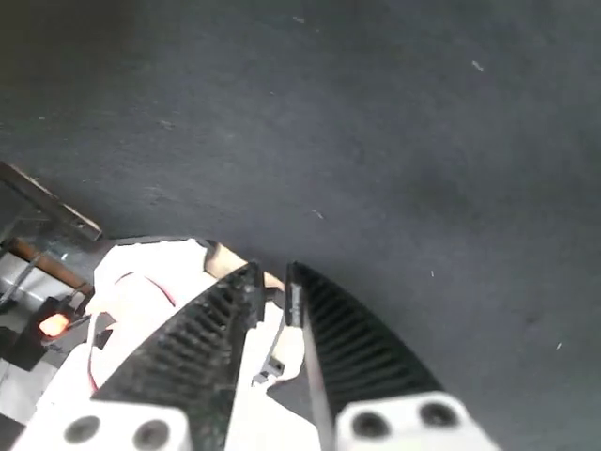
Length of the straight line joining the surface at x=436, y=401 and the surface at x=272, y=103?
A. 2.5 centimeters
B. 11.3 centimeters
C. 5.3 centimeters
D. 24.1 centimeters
B

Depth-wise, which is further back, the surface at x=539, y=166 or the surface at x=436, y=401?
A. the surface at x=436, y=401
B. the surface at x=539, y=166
B

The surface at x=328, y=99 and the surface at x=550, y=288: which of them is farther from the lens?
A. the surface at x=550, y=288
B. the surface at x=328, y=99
A

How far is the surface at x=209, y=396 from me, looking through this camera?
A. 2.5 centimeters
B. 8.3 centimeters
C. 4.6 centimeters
B

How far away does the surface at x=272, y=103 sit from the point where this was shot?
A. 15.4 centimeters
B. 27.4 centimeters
A

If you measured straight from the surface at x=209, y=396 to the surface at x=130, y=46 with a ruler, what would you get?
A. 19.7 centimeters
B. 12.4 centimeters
B

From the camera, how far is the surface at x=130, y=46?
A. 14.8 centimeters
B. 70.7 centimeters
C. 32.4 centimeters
A

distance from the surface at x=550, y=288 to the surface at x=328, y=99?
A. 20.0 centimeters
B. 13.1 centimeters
B

